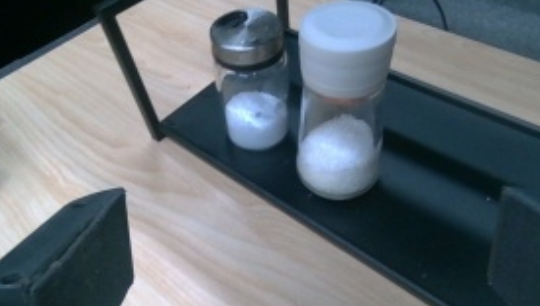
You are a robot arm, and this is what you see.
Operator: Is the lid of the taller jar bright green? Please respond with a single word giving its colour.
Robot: White
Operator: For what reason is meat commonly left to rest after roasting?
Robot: Resting allows the juices to redistribute, so that less liquid is lost when the meat is carved.
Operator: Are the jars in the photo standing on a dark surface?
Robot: Yes, the jars are standing on a black rack or tray.
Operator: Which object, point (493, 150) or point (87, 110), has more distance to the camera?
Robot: Point (87, 110)
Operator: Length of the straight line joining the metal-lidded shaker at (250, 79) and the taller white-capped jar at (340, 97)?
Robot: 8.4 cm
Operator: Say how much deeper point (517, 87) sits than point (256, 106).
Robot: 8.6 cm
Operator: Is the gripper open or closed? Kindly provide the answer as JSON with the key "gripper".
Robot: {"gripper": "open"}
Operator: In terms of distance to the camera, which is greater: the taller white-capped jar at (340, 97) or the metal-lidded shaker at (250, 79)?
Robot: The metal-lidded shaker
